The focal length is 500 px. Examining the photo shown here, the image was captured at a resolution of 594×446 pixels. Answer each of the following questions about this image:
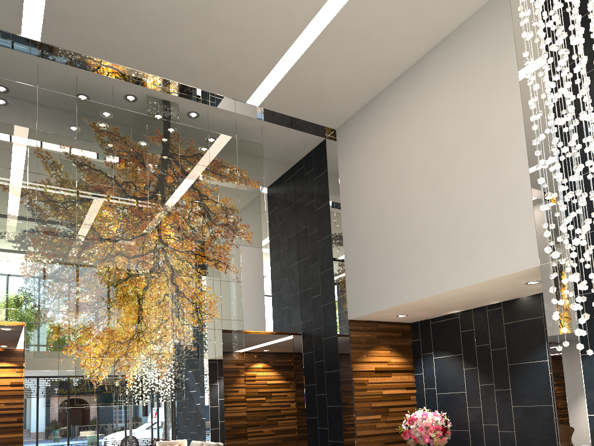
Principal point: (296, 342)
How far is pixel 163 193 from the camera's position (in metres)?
6.93

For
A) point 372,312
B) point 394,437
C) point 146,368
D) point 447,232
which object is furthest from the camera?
point 394,437

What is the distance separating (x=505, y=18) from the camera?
5452 mm

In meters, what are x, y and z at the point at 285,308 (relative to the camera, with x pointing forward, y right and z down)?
(8.80, -0.20, -0.61)

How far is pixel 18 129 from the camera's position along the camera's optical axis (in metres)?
6.07

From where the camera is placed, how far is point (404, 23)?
5.92 m

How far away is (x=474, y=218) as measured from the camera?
574 centimetres

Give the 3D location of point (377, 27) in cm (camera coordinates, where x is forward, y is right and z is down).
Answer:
(596, 96, -376)

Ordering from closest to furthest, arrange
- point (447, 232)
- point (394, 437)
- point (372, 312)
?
point (447, 232) → point (372, 312) → point (394, 437)

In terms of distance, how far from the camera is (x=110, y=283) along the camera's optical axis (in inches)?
252

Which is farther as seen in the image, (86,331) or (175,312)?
(175,312)

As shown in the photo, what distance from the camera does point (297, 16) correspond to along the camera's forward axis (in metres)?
5.74

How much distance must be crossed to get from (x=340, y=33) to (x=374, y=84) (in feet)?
3.80

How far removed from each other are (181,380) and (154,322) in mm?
854

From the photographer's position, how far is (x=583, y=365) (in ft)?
15.3

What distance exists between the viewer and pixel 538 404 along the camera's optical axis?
641cm

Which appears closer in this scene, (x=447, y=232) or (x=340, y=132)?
(x=447, y=232)

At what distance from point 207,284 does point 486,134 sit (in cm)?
400

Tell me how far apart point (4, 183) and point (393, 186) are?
4911mm

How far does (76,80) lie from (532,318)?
6695 millimetres

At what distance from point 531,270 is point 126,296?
4837mm

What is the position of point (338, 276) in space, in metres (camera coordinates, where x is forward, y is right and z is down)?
(8.00, 0.66, -1.06)

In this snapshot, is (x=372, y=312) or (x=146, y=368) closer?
(x=146, y=368)
